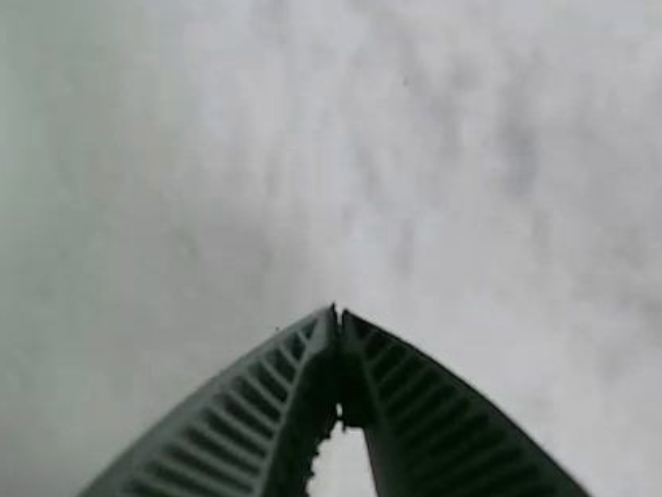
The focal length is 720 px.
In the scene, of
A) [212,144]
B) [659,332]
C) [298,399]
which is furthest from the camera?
[212,144]

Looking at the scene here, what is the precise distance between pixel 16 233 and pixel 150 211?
0.122 feet

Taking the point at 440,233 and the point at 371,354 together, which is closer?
the point at 371,354

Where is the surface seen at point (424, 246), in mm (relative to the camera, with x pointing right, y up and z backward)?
(22, 1, -167)

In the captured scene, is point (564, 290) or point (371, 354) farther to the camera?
point (564, 290)

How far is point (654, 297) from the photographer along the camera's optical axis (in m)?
0.154

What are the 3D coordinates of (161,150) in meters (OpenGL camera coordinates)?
(-0.042, 0.025, -0.184)

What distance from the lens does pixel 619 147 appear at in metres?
0.156

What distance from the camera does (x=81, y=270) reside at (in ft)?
0.621

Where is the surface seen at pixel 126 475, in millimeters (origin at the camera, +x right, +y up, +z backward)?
(-24, -27, -90)

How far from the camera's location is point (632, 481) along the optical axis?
0.156 metres

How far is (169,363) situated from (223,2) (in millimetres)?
91

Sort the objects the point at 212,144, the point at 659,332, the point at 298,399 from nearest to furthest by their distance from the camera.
the point at 298,399 < the point at 659,332 < the point at 212,144

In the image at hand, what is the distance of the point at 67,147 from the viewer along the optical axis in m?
0.190

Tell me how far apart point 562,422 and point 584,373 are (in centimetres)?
1.2

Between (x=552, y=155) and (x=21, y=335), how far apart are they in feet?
0.460

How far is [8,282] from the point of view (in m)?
0.194

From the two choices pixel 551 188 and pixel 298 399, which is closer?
pixel 298 399

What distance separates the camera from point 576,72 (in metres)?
0.158

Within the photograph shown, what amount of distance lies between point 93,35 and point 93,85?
0.013 meters

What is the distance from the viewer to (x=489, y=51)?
16.3cm

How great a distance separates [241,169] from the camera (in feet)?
0.585

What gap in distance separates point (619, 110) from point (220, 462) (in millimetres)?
115
